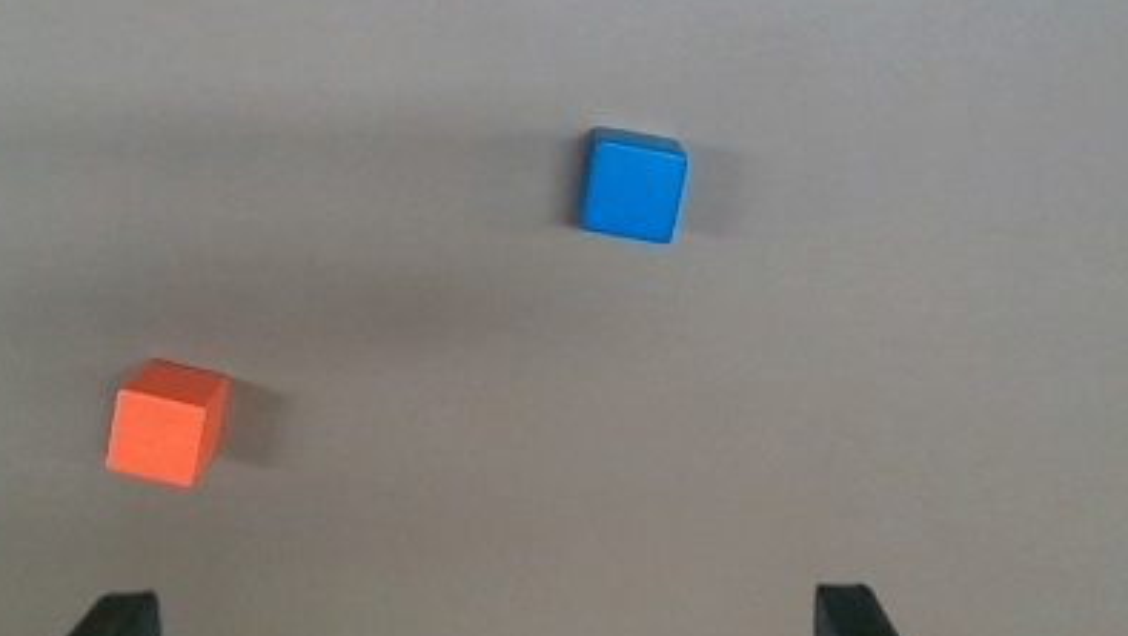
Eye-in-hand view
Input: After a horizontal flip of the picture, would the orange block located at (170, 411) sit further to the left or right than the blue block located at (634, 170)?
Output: right
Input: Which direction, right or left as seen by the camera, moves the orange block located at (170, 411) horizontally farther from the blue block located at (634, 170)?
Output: left
